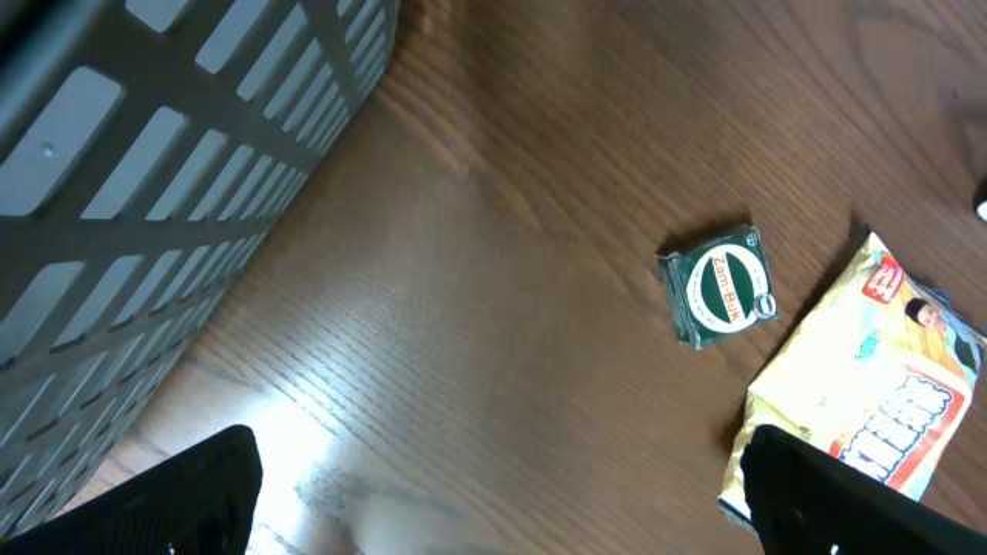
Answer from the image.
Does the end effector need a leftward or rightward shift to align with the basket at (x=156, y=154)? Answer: Left.
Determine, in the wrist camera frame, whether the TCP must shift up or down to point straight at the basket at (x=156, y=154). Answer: Up.
